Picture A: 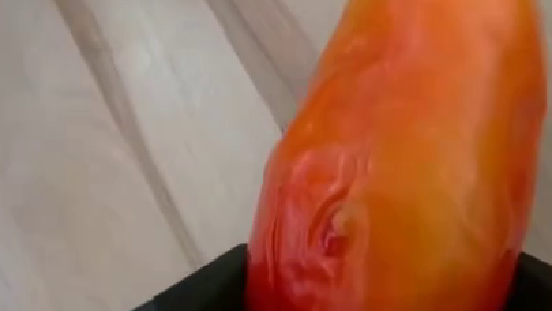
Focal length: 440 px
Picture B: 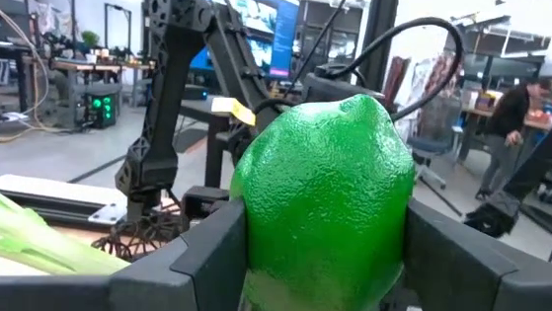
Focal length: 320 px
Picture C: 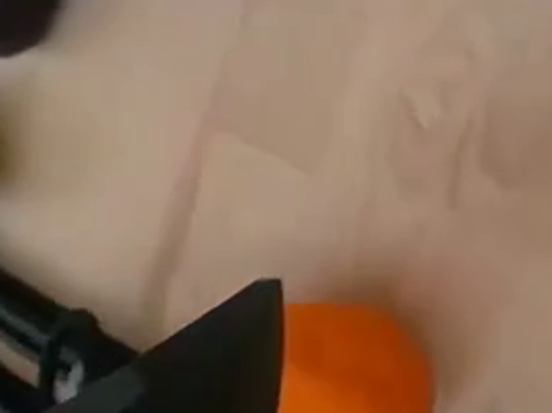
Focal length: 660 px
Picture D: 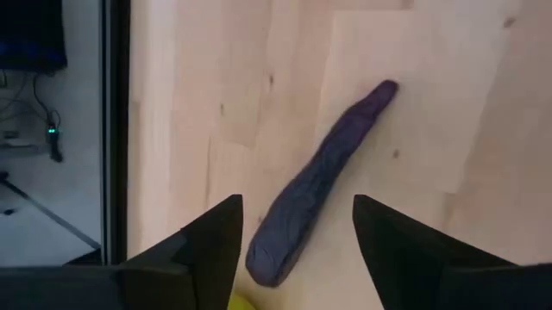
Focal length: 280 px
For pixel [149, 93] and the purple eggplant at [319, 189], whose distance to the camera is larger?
Pixel [149, 93]
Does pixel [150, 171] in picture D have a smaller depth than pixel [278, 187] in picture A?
No
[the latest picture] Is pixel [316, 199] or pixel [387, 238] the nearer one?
Pixel [387, 238]
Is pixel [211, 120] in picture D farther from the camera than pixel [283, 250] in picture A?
Yes
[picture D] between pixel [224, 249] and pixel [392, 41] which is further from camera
Pixel [392, 41]
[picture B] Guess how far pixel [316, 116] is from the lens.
Roughly 10.3 cm
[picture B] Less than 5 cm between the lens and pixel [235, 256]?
No
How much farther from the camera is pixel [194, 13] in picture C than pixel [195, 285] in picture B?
19.9 cm
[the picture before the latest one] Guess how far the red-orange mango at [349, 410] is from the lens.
Roughly 20.5 cm
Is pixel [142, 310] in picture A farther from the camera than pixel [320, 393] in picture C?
No
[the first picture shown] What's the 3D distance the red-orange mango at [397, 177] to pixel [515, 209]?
Roughly 2.6 cm
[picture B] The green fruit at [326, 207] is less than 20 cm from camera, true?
Yes
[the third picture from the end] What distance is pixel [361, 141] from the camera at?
Roughly 9.7 cm
